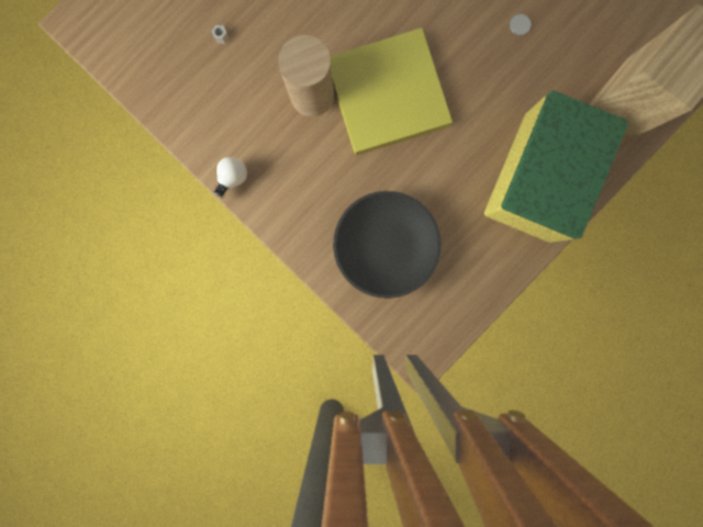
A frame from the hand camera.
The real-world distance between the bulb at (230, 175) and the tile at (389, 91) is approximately 17 cm.
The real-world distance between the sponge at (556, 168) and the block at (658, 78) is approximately 10 cm.
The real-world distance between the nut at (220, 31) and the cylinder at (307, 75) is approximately 13 cm.
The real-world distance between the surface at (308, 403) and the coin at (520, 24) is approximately 106 cm.
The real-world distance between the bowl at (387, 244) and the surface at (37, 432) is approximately 150 cm.
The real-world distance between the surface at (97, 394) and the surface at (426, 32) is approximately 141 cm.
